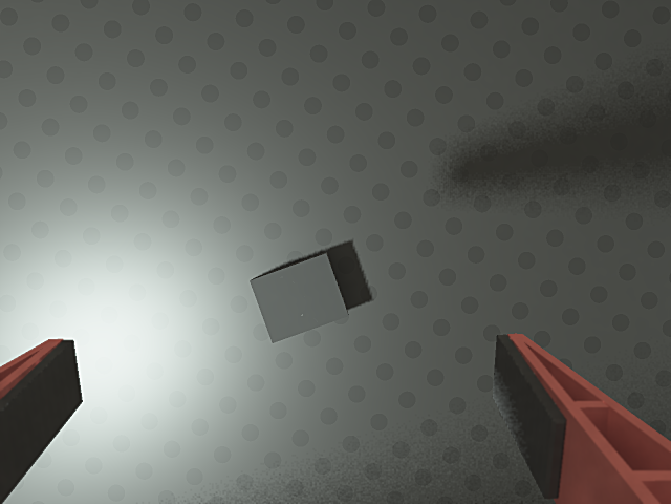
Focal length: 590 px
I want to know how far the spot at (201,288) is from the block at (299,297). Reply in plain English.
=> The straight-line distance between the spot at (201,288) and the block at (299,297) is 5.3 cm.
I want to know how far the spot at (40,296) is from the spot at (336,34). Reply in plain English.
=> The straight-line distance between the spot at (40,296) and the spot at (336,34) is 19.1 cm.
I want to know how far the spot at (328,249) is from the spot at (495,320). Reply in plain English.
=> The straight-line distance between the spot at (328,249) and the spot at (495,320) is 8.9 cm.
